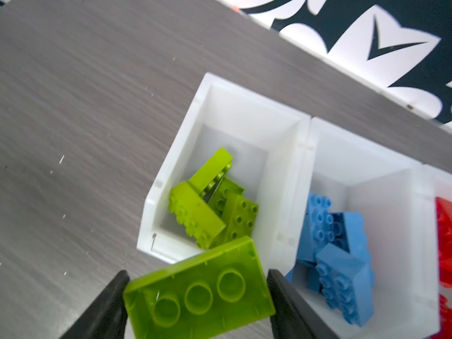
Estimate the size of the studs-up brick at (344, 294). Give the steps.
True span: about 6.4 cm
Opposite edges: (341, 248), (347, 321)
Apparent span = sqrt((347 - 341)^2 + (321 - 248)^2) = 73 px
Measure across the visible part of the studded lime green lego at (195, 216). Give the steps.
True span: about 3.2 cm
Opposite edges: (185, 226), (208, 205)
Apparent span = sqrt((208 - 185)^2 + (226 - 205)^2) = 31 px
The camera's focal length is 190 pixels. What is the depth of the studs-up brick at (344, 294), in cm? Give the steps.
Distance = focal length * true span / apparent span = 190 * 6.4 / 73 = 16.7 cm
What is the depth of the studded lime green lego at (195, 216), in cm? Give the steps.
Distance = focal length * true span / apparent span = 190 * 3.2 / 31 = 19.6 cm
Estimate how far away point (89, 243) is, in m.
0.218
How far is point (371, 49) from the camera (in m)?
0.328
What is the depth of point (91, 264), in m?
0.212
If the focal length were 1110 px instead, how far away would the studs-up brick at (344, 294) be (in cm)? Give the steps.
Distance = focal length * true span / apparent span = 1110 * 6.4 / 73 = 97.3 cm
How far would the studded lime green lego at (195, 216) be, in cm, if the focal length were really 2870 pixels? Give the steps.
Distance = focal length * true span / apparent span = 2870 * 3.2 / 31 = 296.3 cm
